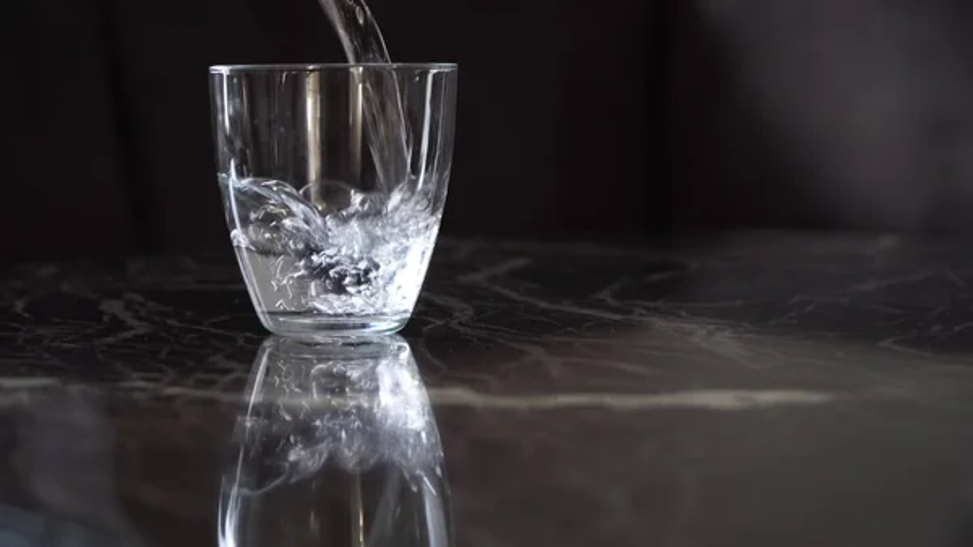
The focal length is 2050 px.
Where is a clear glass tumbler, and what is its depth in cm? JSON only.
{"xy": [333, 187], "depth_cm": 70.6}
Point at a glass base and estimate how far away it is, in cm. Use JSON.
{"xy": [330, 325], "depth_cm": 72.4}
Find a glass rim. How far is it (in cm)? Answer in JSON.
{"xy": [323, 65], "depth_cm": 69.9}
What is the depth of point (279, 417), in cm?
63.8
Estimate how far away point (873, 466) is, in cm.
58.1
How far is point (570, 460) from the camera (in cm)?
59.0
